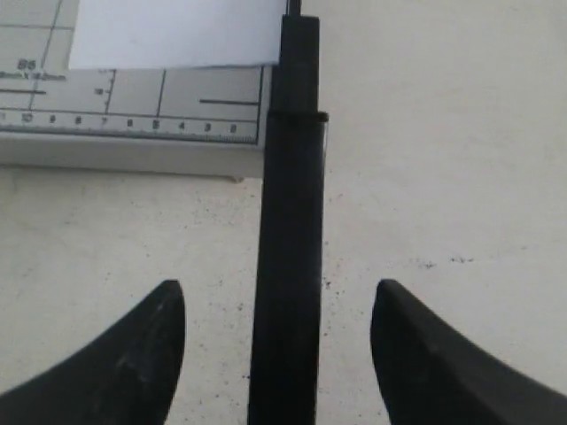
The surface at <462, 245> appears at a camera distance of 7.6 inches.
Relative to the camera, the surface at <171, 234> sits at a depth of 7.7 inches.
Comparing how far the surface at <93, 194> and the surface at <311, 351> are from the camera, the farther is the surface at <93, 194>.
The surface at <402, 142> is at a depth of 8.3 inches.
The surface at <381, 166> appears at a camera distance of 8.1 inches.
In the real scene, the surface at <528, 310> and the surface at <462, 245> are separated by 1.4 inches, point to point.
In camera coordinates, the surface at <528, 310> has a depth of 7.3 inches.
